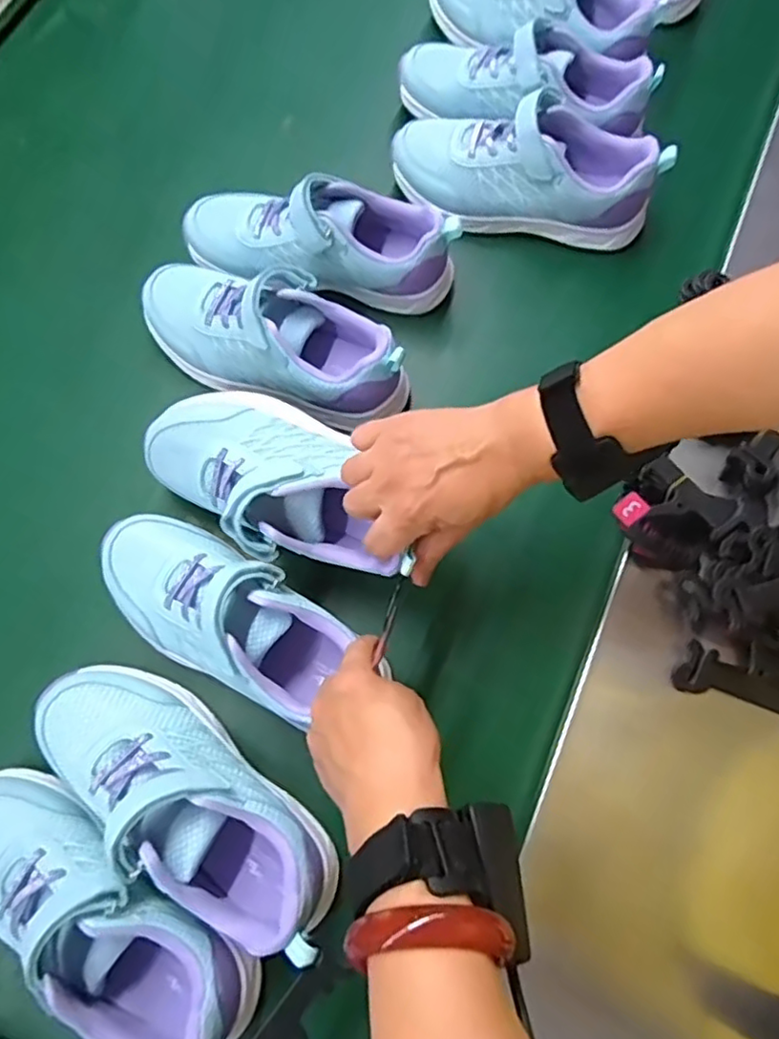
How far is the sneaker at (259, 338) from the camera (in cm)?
53.2
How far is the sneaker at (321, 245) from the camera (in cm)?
55.3
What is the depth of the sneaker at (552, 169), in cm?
57.5
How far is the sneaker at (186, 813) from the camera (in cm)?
42.4
